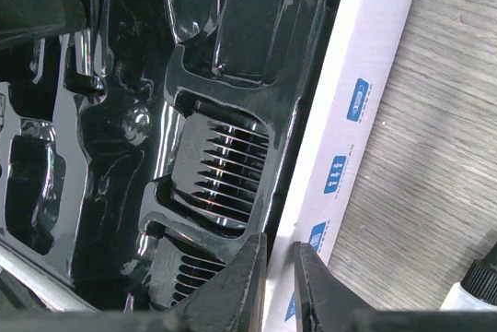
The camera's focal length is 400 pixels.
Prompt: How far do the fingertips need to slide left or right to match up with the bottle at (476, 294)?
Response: 7.6 cm to the right

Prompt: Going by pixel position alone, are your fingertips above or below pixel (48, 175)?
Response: below

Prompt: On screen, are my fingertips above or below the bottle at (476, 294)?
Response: above

